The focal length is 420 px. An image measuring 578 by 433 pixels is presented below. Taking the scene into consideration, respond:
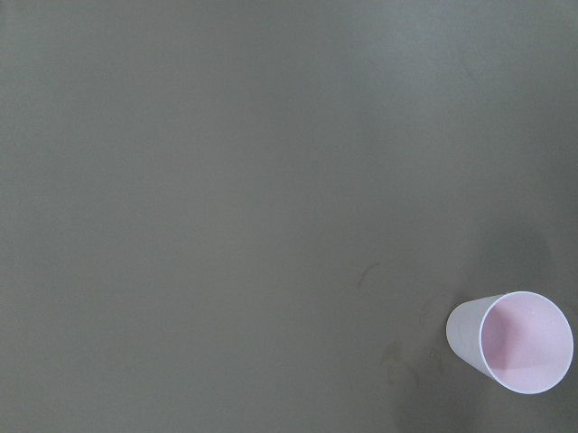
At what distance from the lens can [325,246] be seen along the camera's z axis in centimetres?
40.4

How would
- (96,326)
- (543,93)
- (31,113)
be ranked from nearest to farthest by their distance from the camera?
(96,326) < (31,113) < (543,93)

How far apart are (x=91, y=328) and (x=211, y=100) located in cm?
24.2

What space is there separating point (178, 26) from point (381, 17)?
0.700ft

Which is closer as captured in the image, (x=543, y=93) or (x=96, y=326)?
(x=96, y=326)

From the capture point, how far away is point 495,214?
1.383ft

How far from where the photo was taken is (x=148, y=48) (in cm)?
42.3

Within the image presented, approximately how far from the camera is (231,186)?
0.406 metres

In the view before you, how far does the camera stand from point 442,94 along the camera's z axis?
0.438m

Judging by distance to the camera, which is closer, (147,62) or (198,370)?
(198,370)

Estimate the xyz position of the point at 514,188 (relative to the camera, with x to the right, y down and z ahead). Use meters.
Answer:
(0.229, -0.031, 0.427)

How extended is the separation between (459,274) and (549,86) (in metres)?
0.231

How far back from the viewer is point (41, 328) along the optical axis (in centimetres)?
37.2

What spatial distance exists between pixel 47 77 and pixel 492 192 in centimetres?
45.7

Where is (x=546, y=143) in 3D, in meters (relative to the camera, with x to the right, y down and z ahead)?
(0.269, -0.079, 0.438)

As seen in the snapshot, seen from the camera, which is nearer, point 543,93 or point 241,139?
point 241,139

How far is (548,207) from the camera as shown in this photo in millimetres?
427

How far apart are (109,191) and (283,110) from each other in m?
0.185

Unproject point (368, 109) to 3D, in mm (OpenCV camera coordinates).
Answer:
(81, -112, 429)

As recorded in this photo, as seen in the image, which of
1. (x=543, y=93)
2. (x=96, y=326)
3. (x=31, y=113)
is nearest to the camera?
(x=96, y=326)

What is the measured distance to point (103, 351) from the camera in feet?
1.224

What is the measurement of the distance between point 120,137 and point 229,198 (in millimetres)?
121

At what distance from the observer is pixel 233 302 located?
1.275 ft
